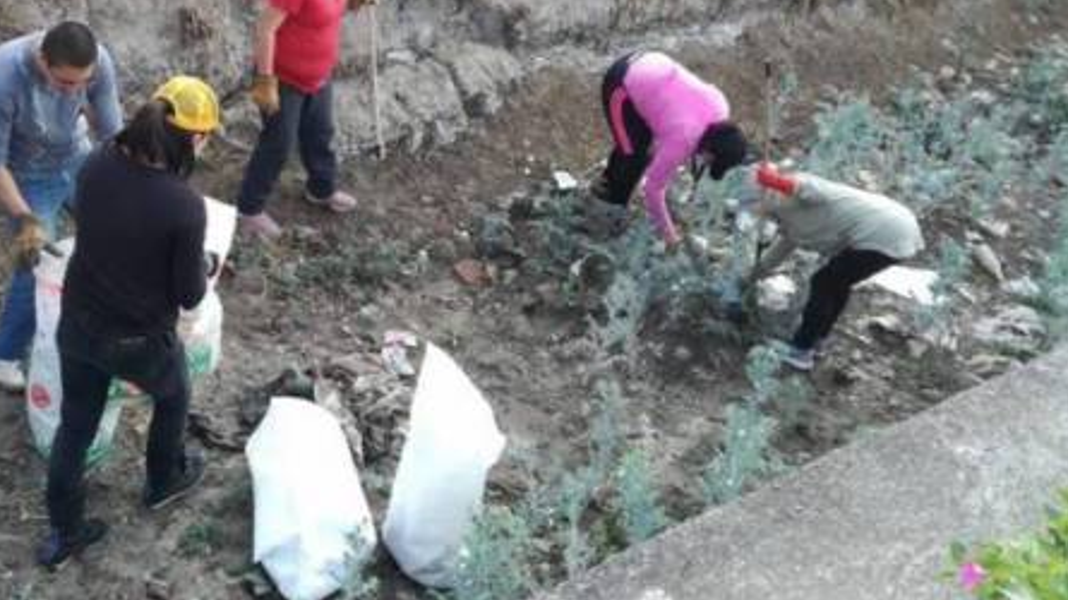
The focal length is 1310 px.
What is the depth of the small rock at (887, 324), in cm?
531.2
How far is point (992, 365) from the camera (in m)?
5.062
